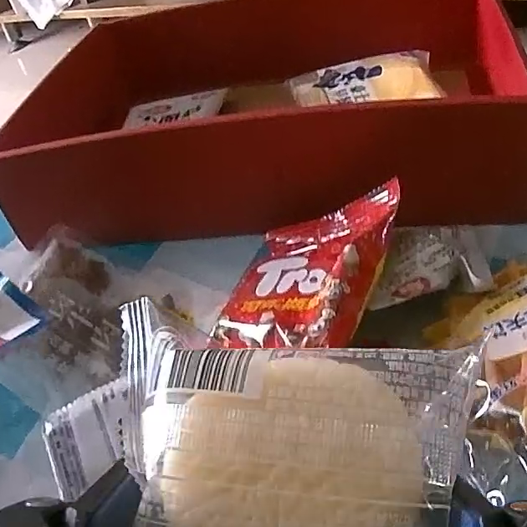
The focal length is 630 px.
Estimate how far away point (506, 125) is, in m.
0.24
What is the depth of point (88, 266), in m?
0.31
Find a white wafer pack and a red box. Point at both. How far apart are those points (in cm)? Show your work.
White wafer pack: at (299, 476), depth ≈ 11.2 cm
Red box: at (467, 155), depth ≈ 25.8 cm
Offset in the image plane ≈ 12.9 cm
Depth offset = 25.8 - 11.2 = 14.6 cm
Distance = √(offset in the image plane² + depth offset²) = √(12.9² + 14.6²) = 19.5 cm
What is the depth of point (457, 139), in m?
0.25
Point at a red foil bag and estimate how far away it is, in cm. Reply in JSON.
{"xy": [304, 294], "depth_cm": 24.5}
